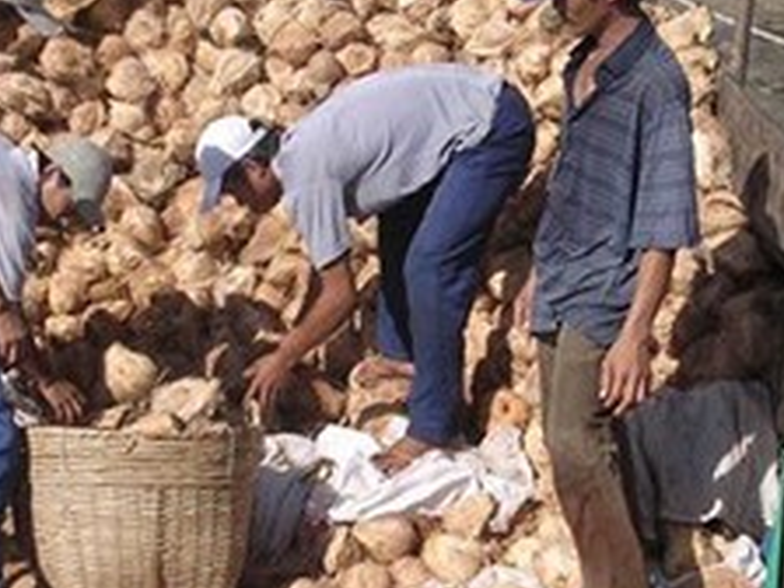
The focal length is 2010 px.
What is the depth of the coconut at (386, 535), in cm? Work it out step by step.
Endpoints: (352, 535), (418, 535)
True size: about 15.8 cm
Size in the image = 418 - 352 = 66 px
Distance = focal length * true size / size in the image = 2010 * 15.8 / 66 = 481.2 cm
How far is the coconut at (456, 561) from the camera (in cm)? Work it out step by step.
Endpoints: (420, 555), (486, 555)
True size: about 15.6 cm
Size in the image = 486 - 420 = 66 px
Distance = focal length * true size / size in the image = 2010 * 15.6 / 66 = 475.1 cm
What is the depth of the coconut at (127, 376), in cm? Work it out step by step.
Endpoints: (118, 342), (118, 404)
True size: about 15.5 cm
Size in the image = 404 - 342 = 62 px
Distance = focal length * true size / size in the image = 2010 * 15.5 / 62 = 502.5 cm
